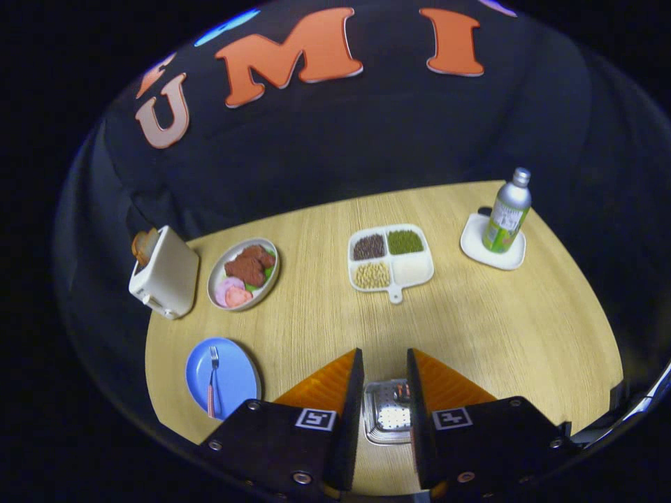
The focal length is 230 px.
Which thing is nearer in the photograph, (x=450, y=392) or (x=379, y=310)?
(x=450, y=392)

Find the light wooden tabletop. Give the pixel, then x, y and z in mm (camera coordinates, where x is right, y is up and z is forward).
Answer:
[491,321], at (243, -130, 286)

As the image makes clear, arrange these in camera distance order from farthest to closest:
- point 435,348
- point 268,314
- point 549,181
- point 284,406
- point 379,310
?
point 549,181 → point 268,314 → point 379,310 → point 435,348 → point 284,406

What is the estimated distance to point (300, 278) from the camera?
466mm

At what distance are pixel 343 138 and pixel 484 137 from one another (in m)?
0.37

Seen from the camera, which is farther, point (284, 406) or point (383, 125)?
point (383, 125)

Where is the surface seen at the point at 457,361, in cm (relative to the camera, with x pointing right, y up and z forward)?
(17.2, -18.9, 26.6)

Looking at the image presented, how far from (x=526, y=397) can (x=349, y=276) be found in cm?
39.4

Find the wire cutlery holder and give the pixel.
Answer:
(388, 417)

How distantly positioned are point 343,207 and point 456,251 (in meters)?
0.32

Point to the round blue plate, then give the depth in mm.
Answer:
(234,377), 332 mm

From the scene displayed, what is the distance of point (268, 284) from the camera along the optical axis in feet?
1.47

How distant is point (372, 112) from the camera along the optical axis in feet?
1.44

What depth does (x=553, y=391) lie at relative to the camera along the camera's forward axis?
158mm

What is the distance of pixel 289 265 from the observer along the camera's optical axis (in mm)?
500

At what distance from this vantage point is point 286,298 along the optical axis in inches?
17.29

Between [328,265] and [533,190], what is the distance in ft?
2.31

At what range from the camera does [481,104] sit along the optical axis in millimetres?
356

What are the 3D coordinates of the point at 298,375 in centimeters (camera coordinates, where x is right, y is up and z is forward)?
(-7.1, -22.7, 32.0)

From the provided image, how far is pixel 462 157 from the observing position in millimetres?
504
